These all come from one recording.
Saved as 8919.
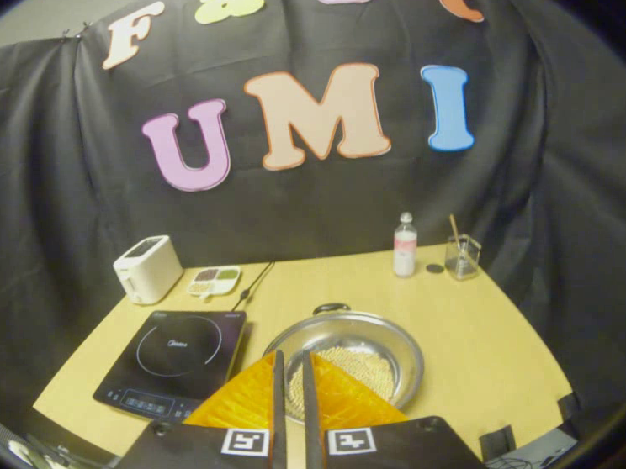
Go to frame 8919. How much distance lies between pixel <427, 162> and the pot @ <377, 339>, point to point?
I'd say 613 millimeters.
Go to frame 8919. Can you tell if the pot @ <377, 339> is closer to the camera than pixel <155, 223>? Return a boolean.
True
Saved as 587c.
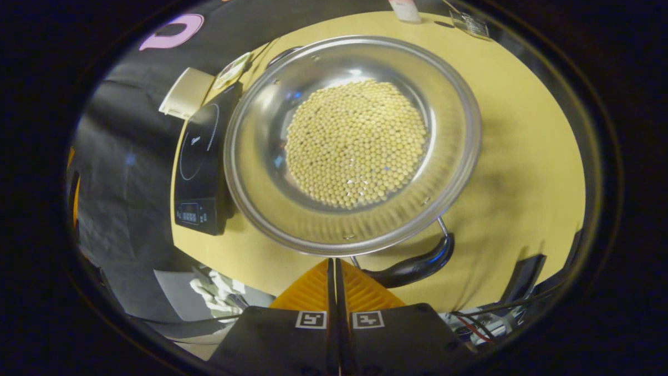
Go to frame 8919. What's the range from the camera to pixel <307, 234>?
It's 850 millimeters away.
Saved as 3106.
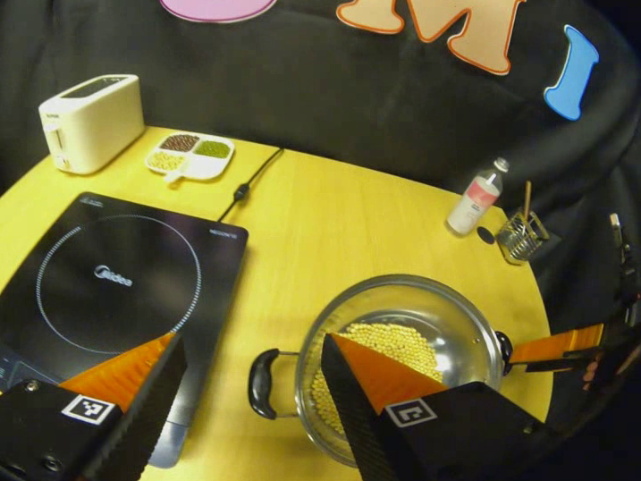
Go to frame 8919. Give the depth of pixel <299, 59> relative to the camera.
Depth: 625 millimeters.
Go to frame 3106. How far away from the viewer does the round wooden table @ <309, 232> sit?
Maybe 438 millimeters.
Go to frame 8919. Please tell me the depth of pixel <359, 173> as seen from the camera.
Around 780 millimeters.
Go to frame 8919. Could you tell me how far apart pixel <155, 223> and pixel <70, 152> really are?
~462 millimeters
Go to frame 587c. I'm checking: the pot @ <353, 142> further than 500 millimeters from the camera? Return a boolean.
False
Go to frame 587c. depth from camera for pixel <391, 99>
Its depth is about 194 millimeters.
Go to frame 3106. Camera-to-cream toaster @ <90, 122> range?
Somewhere near 313 millimeters.
